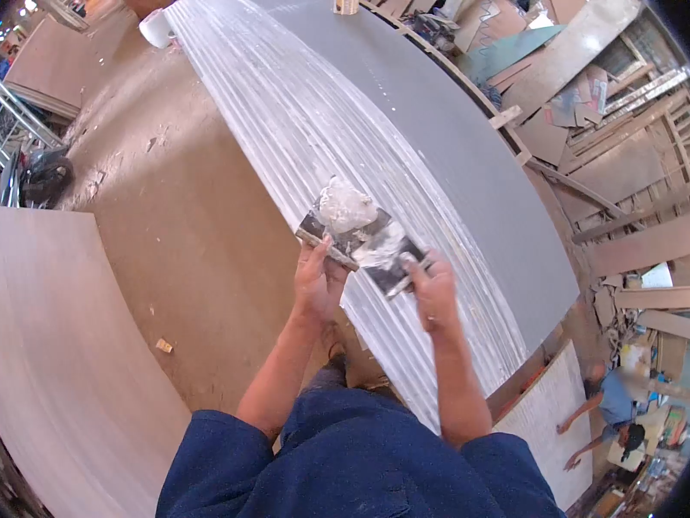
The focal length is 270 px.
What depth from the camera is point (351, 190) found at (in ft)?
1.203

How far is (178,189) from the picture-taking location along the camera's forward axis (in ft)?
4.450

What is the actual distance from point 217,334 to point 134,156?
145.0cm

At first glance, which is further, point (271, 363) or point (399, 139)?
point (399, 139)

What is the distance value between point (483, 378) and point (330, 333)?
2.743 feet

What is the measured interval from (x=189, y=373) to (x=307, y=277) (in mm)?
1393

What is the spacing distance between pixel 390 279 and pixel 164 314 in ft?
4.760

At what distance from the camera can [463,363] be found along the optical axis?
1.117 feet

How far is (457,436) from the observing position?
330 mm

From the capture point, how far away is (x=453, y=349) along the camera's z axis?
34.0 centimetres

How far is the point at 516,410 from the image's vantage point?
3.379 ft

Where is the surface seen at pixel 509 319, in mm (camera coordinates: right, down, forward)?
(480, 172, 650)

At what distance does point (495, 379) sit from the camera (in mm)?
623

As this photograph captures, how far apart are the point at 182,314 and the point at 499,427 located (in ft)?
6.132

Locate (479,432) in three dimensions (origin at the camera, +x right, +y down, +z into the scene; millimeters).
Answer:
(223, 281, 323)

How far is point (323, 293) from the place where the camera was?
14.41 inches

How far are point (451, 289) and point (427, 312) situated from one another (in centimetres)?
4.9

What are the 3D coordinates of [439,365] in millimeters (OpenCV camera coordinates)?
(144, 160, 359)

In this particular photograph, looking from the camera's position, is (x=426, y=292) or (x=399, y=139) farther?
(x=399, y=139)

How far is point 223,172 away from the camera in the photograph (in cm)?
143.9
